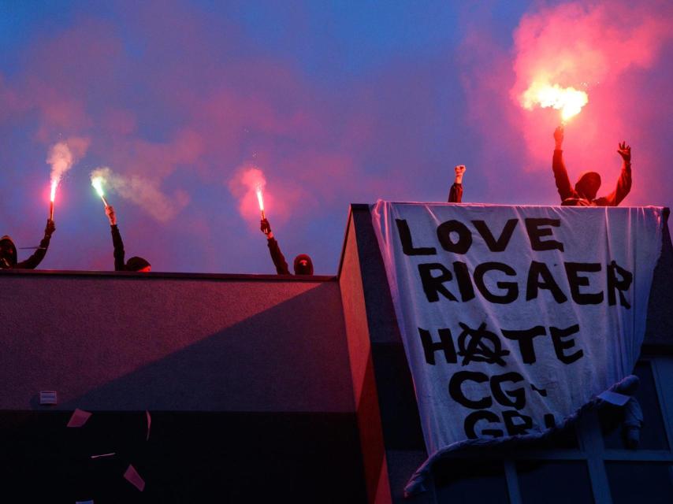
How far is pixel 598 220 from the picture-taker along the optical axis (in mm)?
11047

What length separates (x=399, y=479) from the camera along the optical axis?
9.21 meters

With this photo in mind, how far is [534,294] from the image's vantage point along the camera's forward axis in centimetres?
1039

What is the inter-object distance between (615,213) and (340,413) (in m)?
3.34

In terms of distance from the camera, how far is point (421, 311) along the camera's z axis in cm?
1014

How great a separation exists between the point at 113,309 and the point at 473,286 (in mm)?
3490

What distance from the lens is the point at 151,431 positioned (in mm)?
10227

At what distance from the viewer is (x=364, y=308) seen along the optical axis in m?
10.2

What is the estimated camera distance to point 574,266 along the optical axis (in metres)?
10.7

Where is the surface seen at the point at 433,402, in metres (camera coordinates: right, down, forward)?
(0.82, 1.28, 9.55)

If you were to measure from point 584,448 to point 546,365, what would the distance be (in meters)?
0.78

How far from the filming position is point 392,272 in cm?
1032

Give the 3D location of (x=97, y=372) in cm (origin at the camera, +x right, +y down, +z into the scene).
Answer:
(-223, 112, 1055)

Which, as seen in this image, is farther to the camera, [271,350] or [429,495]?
[271,350]

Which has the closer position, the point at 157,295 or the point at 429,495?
the point at 429,495

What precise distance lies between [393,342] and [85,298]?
123 inches

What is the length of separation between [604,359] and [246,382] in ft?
10.9

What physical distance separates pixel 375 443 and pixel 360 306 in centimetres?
133

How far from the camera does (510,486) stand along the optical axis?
9.41m

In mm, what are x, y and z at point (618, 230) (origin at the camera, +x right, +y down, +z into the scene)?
(2753, -212, 11039)
